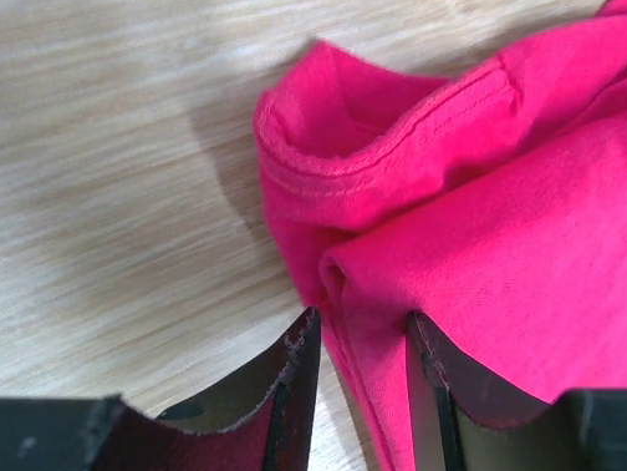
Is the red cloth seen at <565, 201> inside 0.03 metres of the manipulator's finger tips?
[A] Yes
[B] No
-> [B]
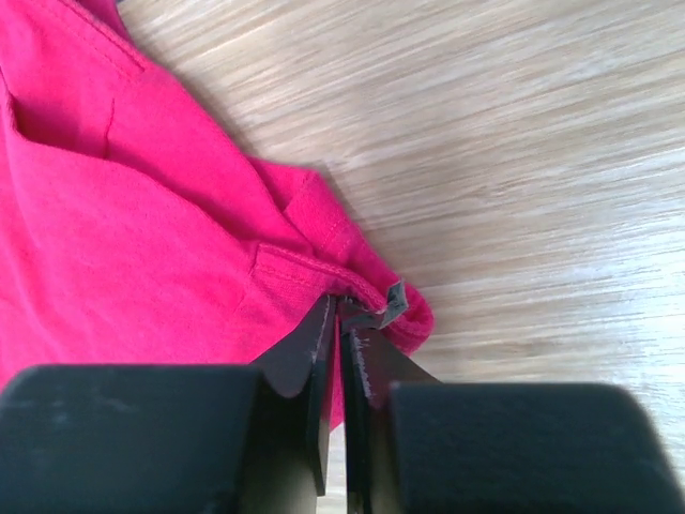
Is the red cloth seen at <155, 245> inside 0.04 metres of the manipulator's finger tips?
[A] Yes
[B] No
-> [B]
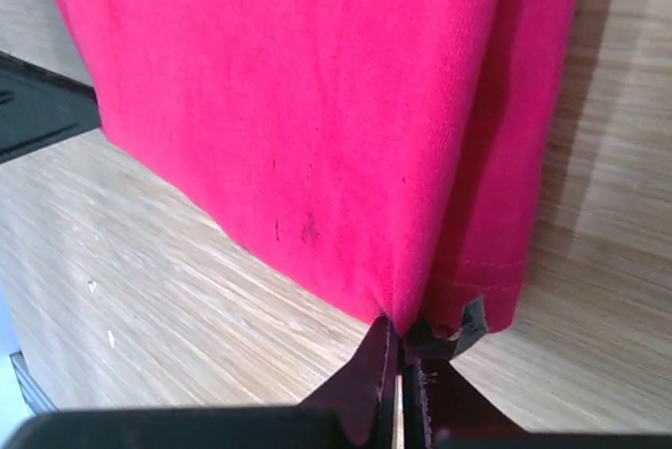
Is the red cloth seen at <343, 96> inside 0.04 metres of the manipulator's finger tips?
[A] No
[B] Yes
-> [A]
